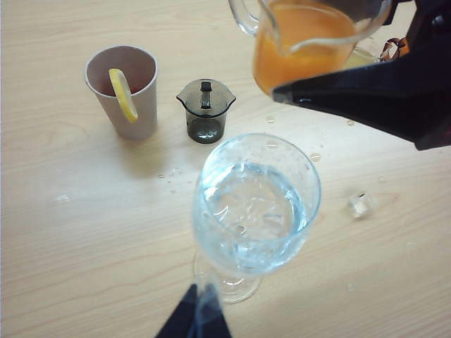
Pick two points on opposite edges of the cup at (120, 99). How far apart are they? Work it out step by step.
True size ≈ 10.5 cm
Edge pixels: (120, 46), (120, 136)
Apparent size = 136 - 46 = 90 px
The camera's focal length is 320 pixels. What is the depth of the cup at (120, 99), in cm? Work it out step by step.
Distance from the camera = focal length · true size / apparent size = 320 · 10.5 / 90 = 37.3 cm
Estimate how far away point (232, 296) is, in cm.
32.6
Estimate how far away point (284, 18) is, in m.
0.149
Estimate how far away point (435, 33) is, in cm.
15.3
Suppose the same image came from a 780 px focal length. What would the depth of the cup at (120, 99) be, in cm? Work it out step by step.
Distance from the camera = focal length · true size / apparent size = 780 · 10.5 / 90 = 91.0 cm
